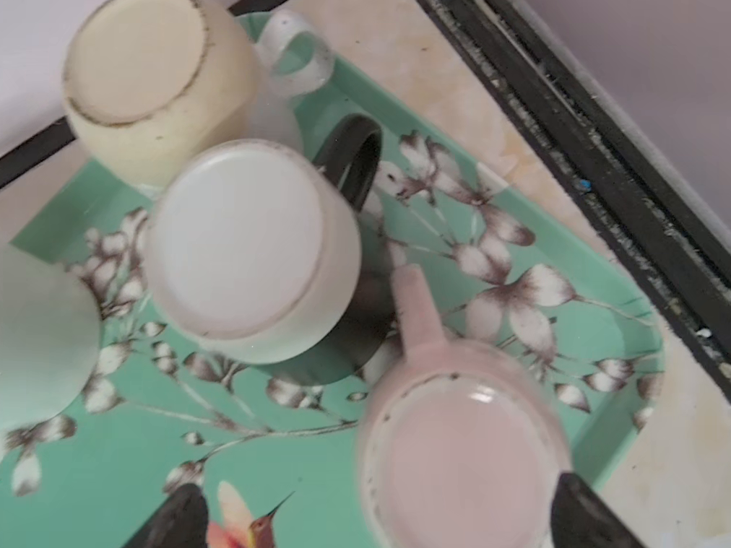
1. From the camera's viewpoint, would 'go right of the pink mug near 460,474' be a good hint for finding the cream mug near 160,70? Format: JSON
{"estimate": "no"}
2. Seen by the camera, which item is not farther left, the pink mug near 460,474 or the cream mug near 160,70? Format: JSON
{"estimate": "the pink mug"}
